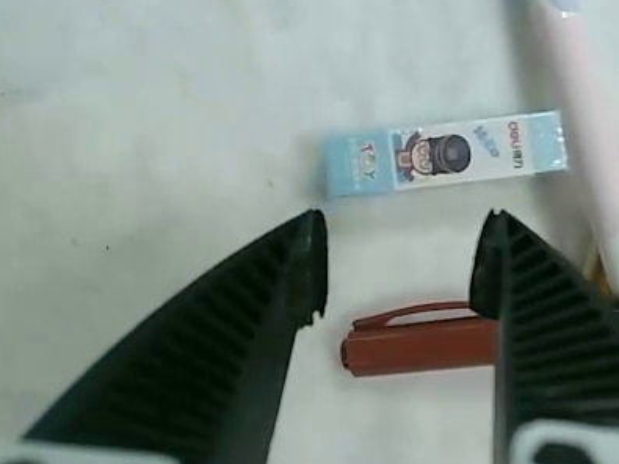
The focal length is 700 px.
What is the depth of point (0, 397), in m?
0.187
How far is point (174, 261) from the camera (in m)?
0.193
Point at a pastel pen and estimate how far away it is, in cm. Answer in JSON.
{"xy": [597, 157], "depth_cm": 17.6}
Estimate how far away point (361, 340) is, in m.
0.178
